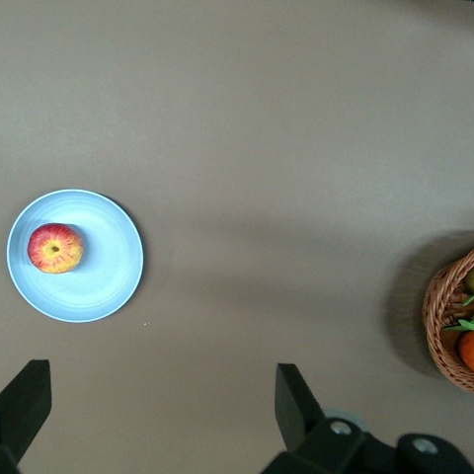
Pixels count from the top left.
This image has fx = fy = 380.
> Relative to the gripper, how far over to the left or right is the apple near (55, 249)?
0.168 m left
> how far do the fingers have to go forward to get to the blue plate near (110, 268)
0.416 m
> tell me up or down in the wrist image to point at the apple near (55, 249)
up
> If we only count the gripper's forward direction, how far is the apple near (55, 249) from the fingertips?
0.353 m
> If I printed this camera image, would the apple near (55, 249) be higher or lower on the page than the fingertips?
higher
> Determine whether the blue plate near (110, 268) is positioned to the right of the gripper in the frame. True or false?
false
